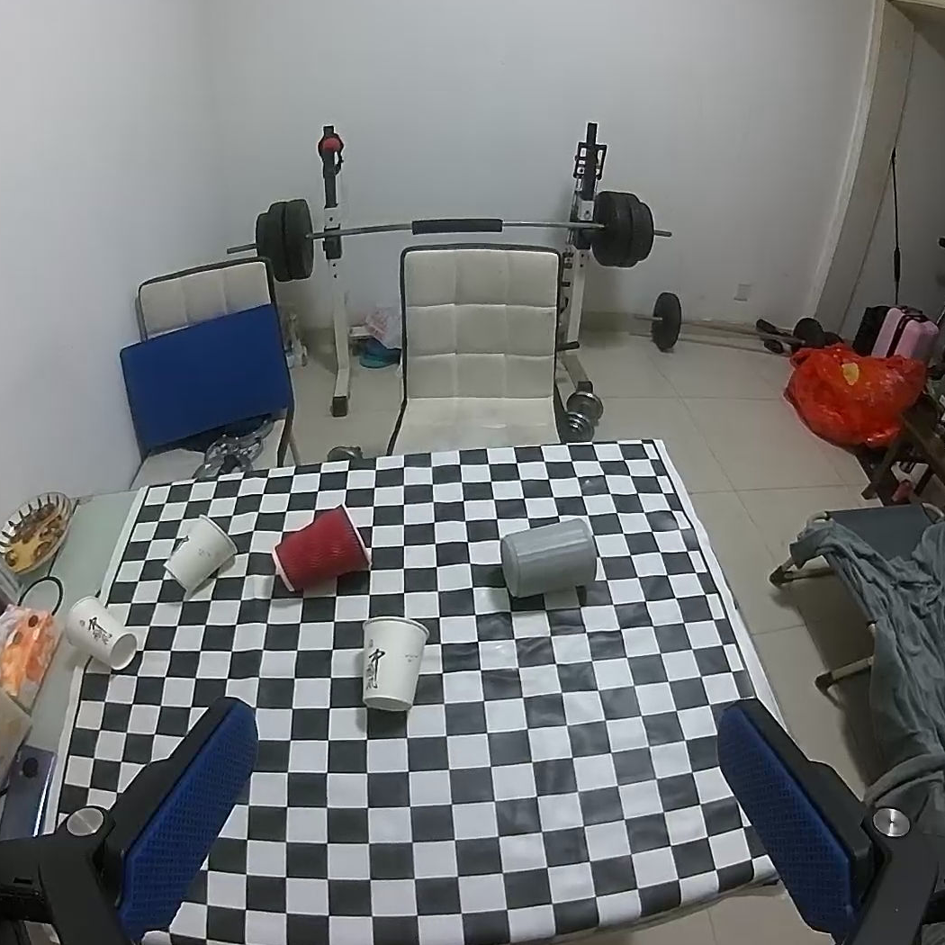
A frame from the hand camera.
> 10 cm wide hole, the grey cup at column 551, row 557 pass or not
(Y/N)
Y
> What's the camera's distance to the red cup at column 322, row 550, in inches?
About 26.4 in from the camera.
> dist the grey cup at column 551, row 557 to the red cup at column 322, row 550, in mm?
Around 281 mm, point to point.
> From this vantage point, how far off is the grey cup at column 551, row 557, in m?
Roughly 0.664 m from the viewpoint.
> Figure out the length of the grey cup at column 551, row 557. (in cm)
Roughly 11.8 cm at its longest.
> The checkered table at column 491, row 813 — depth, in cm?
It's about 53.2 cm away.
